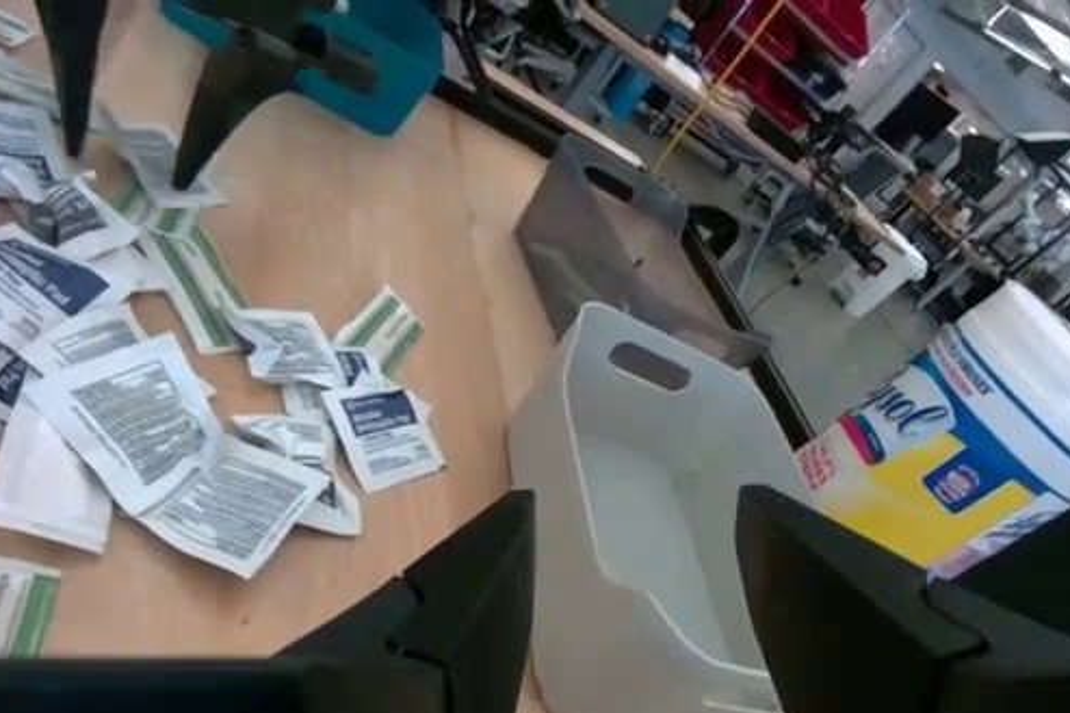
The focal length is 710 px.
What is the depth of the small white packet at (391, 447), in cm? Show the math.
Physical span ~ 4.6 cm
Edges: (366, 389), (405, 480)
Span in the image = sqrt((405 - 366)**2 + (480 - 389)**2) = 99 px
Distance = focal length * physical span / span in the image = 710 * 4.6 / 99 = 33.0 cm
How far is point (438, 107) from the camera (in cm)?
63.6
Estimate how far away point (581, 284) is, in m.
0.471
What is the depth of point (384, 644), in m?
0.060
